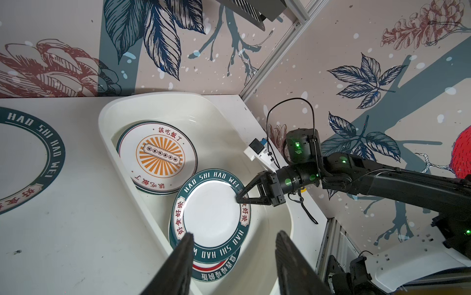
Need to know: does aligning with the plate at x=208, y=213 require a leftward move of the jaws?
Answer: Yes
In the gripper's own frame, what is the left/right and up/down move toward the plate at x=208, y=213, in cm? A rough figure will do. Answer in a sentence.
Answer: It's 6cm to the left and 21cm down in the gripper's frame.
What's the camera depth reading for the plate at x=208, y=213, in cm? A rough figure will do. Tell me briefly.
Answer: Close to 37cm.
